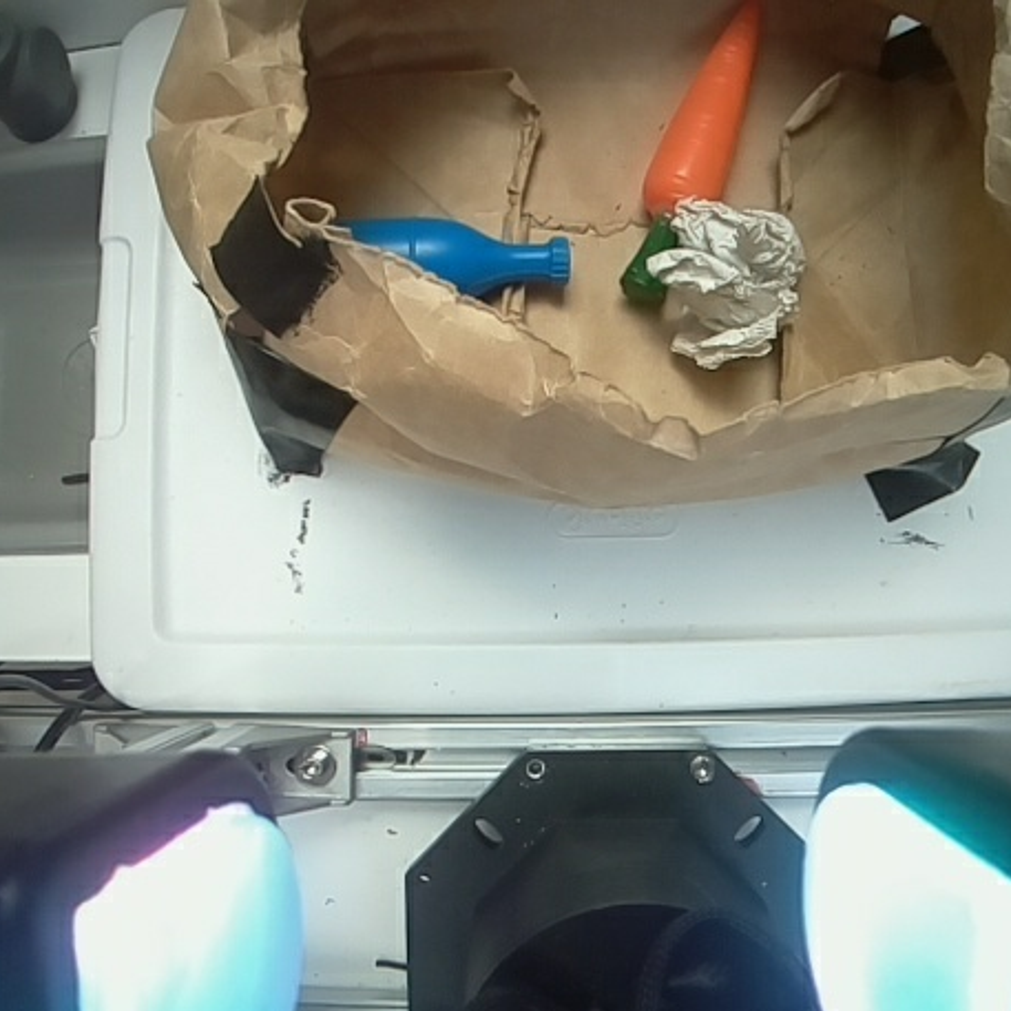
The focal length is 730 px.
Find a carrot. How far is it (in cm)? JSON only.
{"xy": [709, 116], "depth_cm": 26.5}
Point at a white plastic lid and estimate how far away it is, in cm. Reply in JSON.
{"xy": [600, 585], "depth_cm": 28.0}
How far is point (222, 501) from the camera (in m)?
0.285
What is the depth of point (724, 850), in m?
0.254
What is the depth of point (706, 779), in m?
0.256
